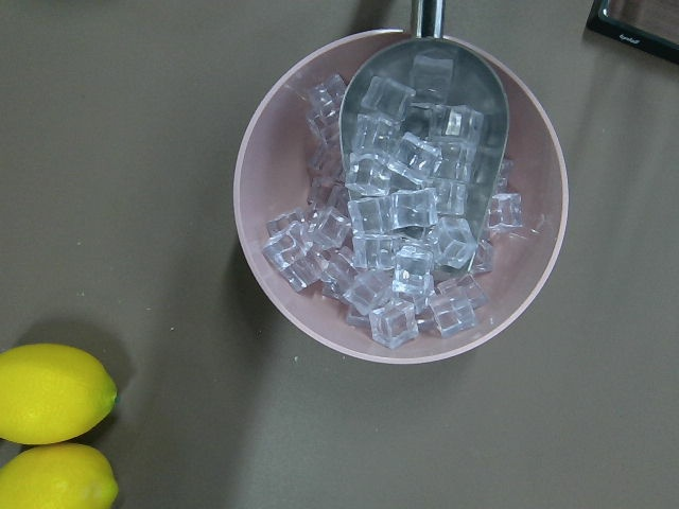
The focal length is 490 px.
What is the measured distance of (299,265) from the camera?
1.048 feet

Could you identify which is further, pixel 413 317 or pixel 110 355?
pixel 110 355

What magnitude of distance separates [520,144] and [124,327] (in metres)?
0.319

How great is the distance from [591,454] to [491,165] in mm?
259

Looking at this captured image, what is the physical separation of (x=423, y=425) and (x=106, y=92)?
36.1 cm

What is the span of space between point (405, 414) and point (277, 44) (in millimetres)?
309

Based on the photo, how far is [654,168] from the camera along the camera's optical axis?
39.5 cm

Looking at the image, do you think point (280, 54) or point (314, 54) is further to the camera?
point (280, 54)

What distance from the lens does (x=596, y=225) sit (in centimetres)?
39.3

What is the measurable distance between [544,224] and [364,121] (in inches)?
5.18

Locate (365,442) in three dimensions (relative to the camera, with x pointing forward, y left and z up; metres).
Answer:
(0.385, -0.019, -0.149)

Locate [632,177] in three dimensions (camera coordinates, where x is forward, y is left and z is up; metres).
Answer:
(0.395, -0.235, 0.061)

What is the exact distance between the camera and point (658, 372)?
0.393m

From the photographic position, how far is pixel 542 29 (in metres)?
0.395

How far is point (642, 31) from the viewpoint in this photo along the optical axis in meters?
0.388

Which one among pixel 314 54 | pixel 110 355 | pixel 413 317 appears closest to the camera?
pixel 314 54

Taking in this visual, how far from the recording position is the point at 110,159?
0.382 meters

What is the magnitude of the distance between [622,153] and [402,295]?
0.770 ft

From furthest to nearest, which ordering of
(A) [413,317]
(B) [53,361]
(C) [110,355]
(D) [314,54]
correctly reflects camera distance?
(C) [110,355] → (B) [53,361] → (A) [413,317] → (D) [314,54]

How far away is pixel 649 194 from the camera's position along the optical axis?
39.5 centimetres

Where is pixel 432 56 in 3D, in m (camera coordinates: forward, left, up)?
(0.285, -0.053, 0.114)

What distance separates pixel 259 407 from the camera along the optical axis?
0.383 meters
